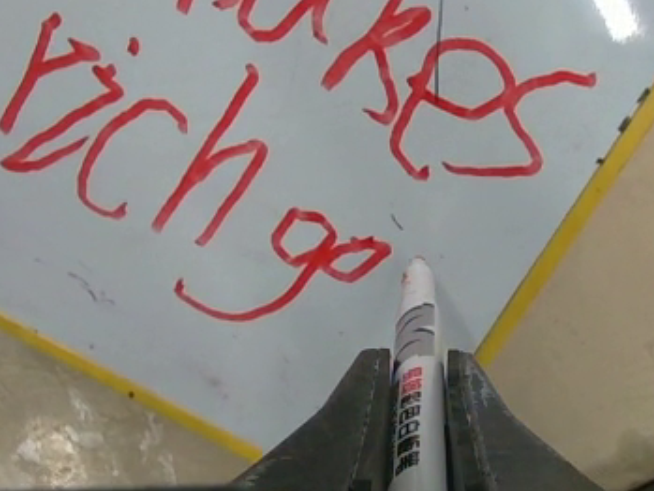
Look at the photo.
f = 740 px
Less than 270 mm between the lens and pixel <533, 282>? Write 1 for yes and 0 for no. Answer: 1
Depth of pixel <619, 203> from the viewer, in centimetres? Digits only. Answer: 38.4
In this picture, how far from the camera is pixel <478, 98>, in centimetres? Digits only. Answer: 18.2
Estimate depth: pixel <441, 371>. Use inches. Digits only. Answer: 5.3
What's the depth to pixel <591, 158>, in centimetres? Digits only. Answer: 18.0
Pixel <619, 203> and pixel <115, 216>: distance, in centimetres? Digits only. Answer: 27.6
